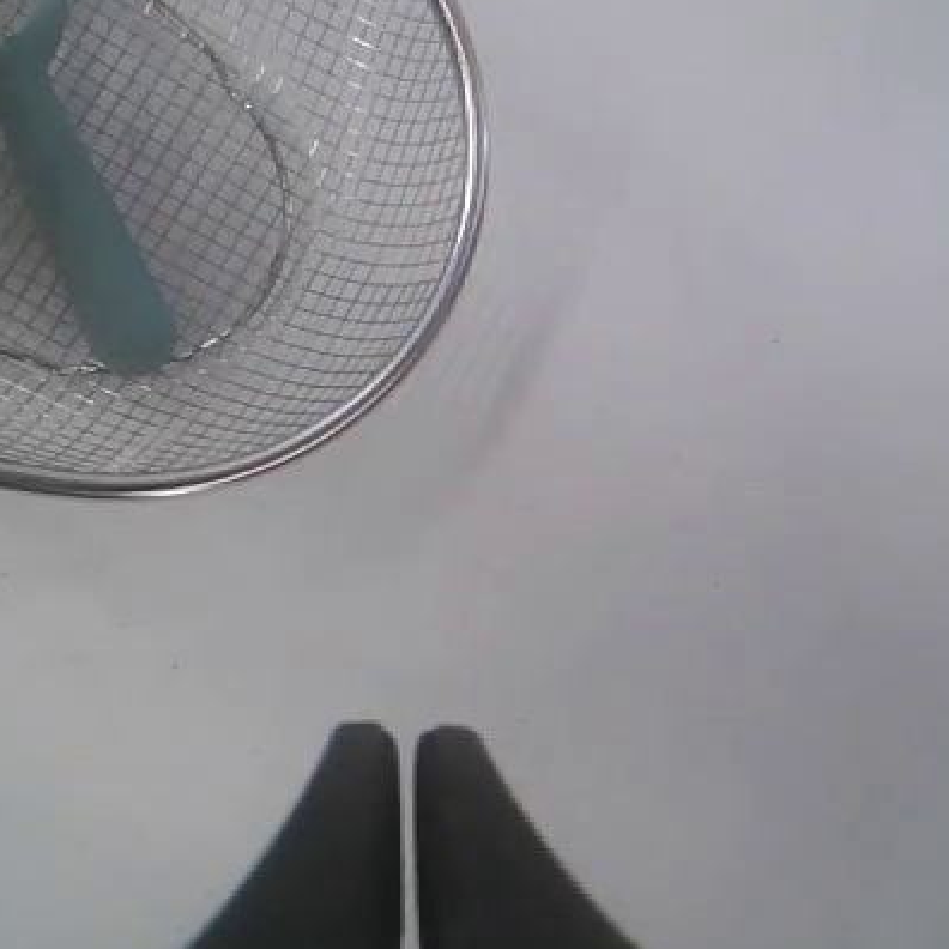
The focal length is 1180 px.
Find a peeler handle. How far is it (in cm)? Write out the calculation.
Pixel: (109, 283)
Edge pixels: (38, 222), (105, 191)
Apparent span = sqrt((105 - 38)^2 + (222 - 191)^2) = 74 px
Actual span ≈ 2.1 cm
Distance = focal length * actual span / apparent span = 1180 * 2.1 / 74 = 33.5 cm
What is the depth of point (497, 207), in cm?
38.8
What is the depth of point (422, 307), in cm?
31.2
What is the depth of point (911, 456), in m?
0.409
